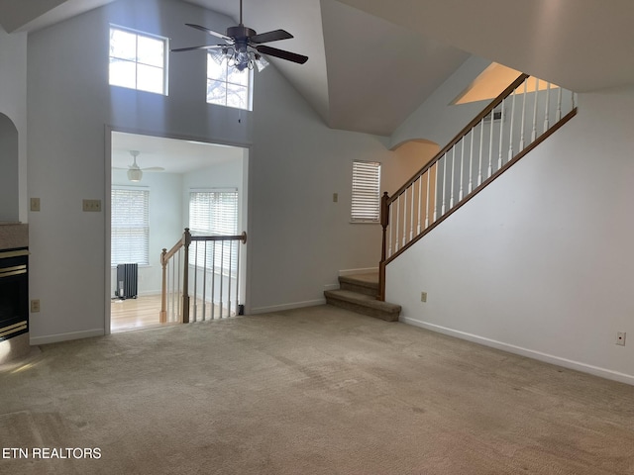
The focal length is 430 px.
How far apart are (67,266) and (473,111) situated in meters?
5.00

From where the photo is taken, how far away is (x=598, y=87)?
3506 millimetres

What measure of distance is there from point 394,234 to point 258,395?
3821 millimetres

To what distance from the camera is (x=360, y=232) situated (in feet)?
21.0

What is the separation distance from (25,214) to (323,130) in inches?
143

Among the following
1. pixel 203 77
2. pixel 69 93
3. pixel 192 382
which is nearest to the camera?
pixel 192 382

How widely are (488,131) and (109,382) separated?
15.7ft

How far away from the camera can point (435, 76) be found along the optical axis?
5.66 metres

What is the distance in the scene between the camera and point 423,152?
7176 mm

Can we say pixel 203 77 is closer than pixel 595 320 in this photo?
No

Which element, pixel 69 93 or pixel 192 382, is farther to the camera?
pixel 69 93

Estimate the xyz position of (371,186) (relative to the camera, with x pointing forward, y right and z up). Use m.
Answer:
(6.49, 0.83, 0.77)

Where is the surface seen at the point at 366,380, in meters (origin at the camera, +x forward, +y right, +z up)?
(3.33, 0.38, -1.11)

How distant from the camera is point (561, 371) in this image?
365cm

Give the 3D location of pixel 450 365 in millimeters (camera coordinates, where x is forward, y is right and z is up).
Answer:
(3717, 1153, -1110)

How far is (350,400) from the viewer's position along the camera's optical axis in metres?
2.97

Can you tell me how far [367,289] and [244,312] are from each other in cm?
166

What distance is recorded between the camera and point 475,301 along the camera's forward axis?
14.6 feet

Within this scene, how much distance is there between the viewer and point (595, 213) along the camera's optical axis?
3584 mm

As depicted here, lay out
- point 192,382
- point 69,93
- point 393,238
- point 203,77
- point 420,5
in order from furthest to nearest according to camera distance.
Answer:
point 393,238, point 203,77, point 69,93, point 192,382, point 420,5

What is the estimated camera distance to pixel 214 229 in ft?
27.1

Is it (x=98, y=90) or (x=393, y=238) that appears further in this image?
(x=393, y=238)

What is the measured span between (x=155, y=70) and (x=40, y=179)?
1607mm
